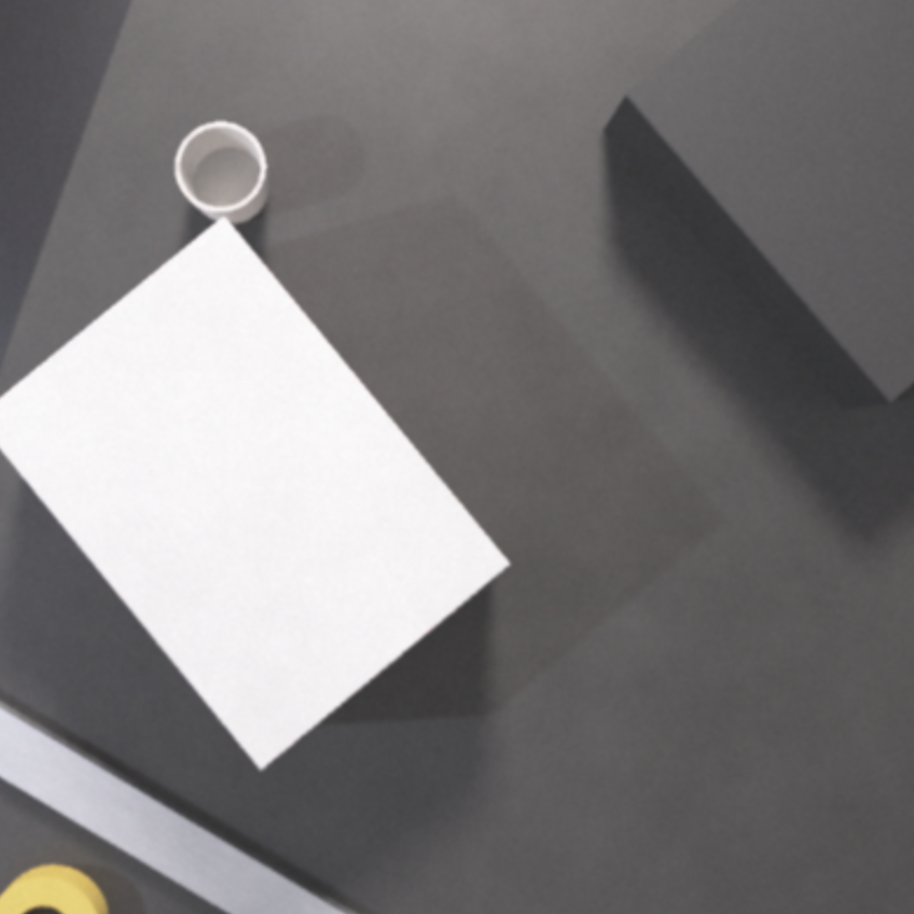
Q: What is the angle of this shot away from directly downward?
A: 4°
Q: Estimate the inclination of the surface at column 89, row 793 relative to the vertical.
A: 90°
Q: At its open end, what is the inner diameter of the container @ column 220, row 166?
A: 4 cm
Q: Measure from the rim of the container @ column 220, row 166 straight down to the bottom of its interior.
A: 3 cm
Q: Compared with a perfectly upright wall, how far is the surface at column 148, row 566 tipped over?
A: 90°
